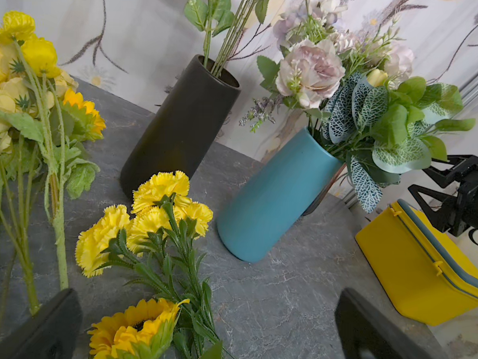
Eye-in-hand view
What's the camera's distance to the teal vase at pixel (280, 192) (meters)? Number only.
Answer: 0.373
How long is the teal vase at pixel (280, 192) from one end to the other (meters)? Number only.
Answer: 0.200
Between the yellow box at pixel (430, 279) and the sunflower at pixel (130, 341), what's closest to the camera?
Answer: sunflower
